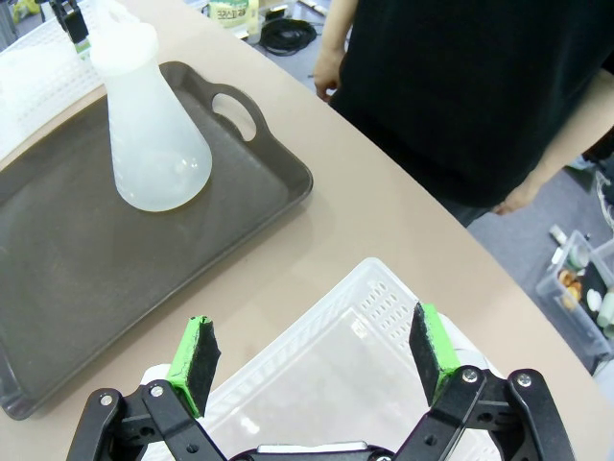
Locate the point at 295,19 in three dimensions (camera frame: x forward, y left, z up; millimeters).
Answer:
(1799, 78, 1319)

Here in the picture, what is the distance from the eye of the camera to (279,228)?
0.34 m

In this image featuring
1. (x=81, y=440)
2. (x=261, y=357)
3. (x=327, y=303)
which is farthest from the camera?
(x=327, y=303)

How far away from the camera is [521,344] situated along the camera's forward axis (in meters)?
0.30

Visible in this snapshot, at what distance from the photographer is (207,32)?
0.48 m

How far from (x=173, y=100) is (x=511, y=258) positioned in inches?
55.07

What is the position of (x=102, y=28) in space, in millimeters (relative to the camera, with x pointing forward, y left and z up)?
(471, 376, 386)

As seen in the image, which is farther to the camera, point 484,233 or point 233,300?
point 484,233

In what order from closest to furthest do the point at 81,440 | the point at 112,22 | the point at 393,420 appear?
the point at 81,440 → the point at 393,420 → the point at 112,22

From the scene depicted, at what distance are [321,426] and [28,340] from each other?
0.30 meters

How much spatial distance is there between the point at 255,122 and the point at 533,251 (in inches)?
55.38

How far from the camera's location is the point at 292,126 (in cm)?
39.6

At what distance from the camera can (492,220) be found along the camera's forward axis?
1334 millimetres

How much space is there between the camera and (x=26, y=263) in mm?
290

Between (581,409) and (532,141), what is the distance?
1.083 feet

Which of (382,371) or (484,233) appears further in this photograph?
(484,233)

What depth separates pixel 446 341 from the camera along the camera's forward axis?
4.18 inches

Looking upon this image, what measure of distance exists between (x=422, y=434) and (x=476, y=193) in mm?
461

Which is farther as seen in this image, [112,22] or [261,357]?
[112,22]

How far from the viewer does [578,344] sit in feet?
3.63

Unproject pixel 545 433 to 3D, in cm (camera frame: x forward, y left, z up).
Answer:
(6.1, -5.8, -4.8)

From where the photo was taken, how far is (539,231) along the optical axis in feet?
4.38

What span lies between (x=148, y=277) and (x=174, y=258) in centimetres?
3.0
